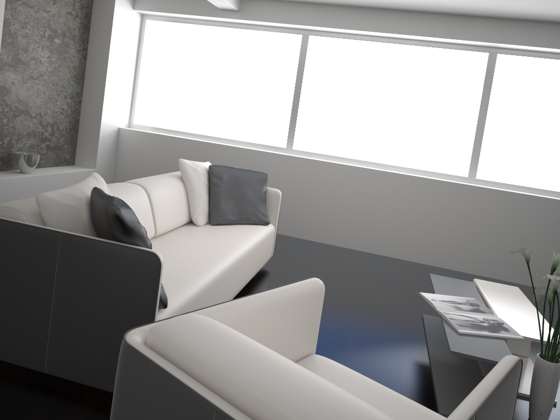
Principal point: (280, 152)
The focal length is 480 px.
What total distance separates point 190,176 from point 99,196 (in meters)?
1.46

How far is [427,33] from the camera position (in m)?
4.81

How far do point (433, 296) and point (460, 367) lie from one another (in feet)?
1.31

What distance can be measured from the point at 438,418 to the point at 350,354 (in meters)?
1.21

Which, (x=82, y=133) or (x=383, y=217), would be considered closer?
(x=383, y=217)

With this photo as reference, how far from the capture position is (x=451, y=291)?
308 cm

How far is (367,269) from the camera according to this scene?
14.4 ft

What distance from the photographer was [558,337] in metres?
2.31

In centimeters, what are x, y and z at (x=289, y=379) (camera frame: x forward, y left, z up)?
(102, -2, -48)

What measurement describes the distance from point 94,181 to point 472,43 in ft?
12.8

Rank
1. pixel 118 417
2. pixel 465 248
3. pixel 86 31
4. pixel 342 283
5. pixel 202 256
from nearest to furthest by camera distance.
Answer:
pixel 118 417 < pixel 202 256 < pixel 342 283 < pixel 465 248 < pixel 86 31

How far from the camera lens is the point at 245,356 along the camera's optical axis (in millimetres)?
1087

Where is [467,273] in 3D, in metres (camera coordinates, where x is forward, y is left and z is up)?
(4.78, -1.86, -1.20)

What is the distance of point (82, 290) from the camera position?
1.96m

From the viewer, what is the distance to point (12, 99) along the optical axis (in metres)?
4.51

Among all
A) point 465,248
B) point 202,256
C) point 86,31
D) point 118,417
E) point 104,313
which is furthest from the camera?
point 86,31

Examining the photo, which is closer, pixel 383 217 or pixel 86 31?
pixel 383 217

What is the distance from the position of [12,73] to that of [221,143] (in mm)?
2198

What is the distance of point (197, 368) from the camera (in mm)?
1078

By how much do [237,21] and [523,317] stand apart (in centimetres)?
404

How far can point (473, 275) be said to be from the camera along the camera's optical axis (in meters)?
4.73

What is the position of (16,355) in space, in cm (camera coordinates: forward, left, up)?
(204, 112, -86)

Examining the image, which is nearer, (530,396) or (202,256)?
(530,396)
